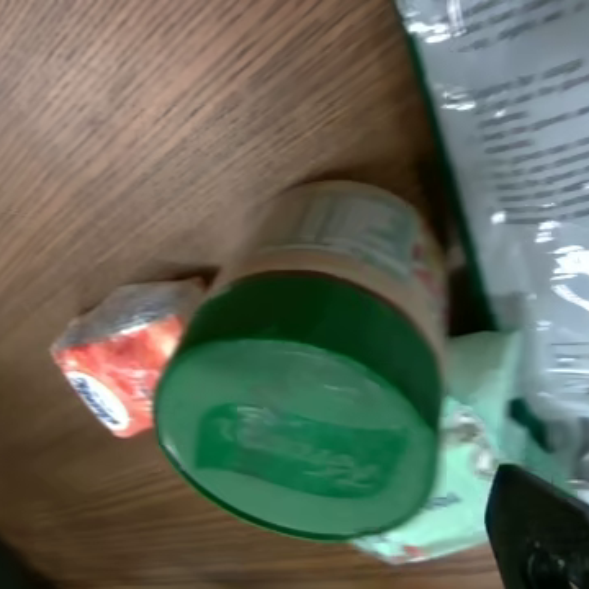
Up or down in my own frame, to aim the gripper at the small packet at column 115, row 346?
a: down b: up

a

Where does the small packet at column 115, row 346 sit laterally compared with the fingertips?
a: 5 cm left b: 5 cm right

a

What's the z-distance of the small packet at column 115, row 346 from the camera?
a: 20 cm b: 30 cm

a

